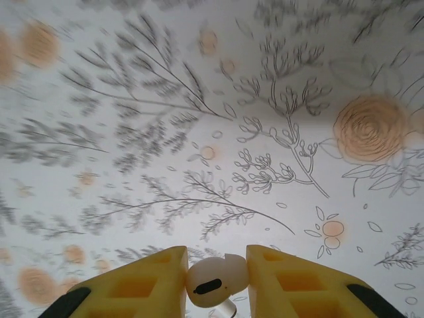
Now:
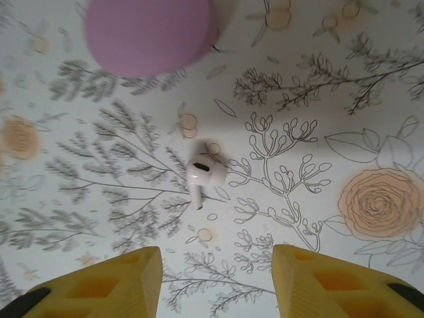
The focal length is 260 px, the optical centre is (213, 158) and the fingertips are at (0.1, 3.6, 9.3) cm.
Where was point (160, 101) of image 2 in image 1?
[185, 17]
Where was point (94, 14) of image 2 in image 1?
out of view
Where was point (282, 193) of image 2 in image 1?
[285, 114]
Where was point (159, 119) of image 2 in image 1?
[181, 35]
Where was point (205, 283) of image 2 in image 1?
[200, 204]
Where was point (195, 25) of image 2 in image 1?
out of view
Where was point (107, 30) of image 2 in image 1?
out of view
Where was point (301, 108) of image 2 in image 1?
[311, 35]
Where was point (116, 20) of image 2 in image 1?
out of view
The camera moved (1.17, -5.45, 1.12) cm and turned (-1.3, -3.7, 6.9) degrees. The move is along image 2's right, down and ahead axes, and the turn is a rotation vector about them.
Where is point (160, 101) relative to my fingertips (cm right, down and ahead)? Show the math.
Match in image 1: (185, 17)
Lens distortion: small
Without the rotation = (185, 17) rotated by (1.3, 3.7, -6.9) degrees = (184, 14)
Disparity in y = 14 - 101 = -87 px
Pixels from centre = 14 - 158 = -144 px
Depth = (focal length · move down - pixels from centre · move ahead) / disparity = (260 · (-5.45) - (-144) · 1.12) / (-87) = (-1417 - (-161.28)) / (-87) = -1255.72 / (-87) = 14.4 cm
Right of the camera = (x - centre x) · depth / focal length = (160 - 213) · 14.4 / 260 = -2.9 cm
Down from the camera = (y - centre y) · depth / focal length = (101 - 158) · 14.4 / 260 = -3.2 cm
Offset = (right, down, depth) - fingertips = (-2.9, -3.2, 14.4) - (0.1, 3.6, 9.3) = (-3.0, -6.8, 5.1) cm
Would closing now pinch that exact spot? no
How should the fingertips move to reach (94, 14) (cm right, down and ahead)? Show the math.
Match in image 1: out of view, so can't triangulate
Depth ≈ 11.1 cm
Right of the camera ≈ -5.2 cm
Down from the camera ≈ -6.3 cm
Offset = (right, down, depth) - fingertips = (-5.2, -6.3, 11.1) - (0.1, 3.6, 9.3) = (-5.3, -9.9, 1.8) cm
Would closing now pinch that exact spot? no
